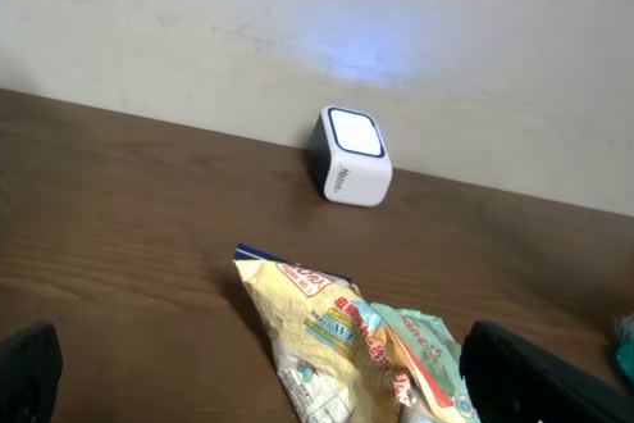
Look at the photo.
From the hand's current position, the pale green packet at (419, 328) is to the right.
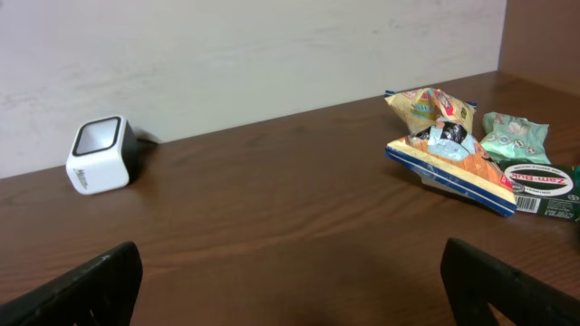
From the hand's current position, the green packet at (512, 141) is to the right.
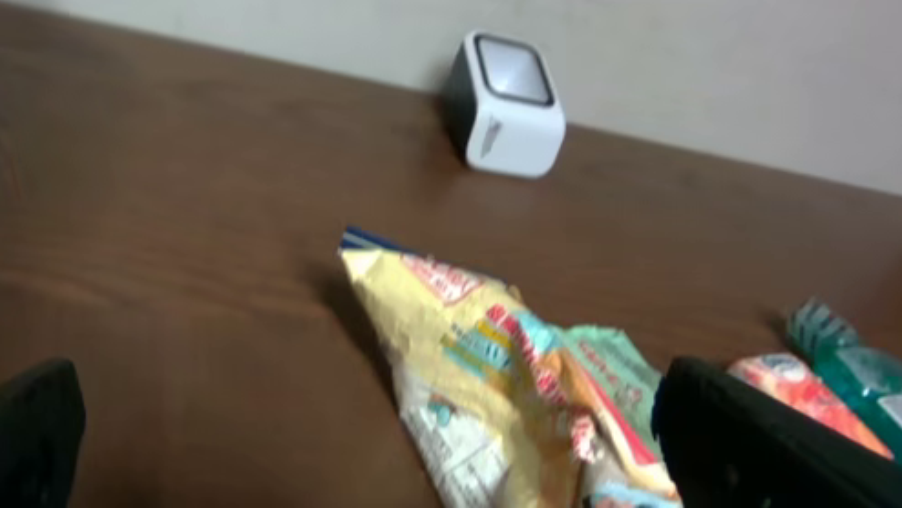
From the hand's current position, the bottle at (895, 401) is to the right.
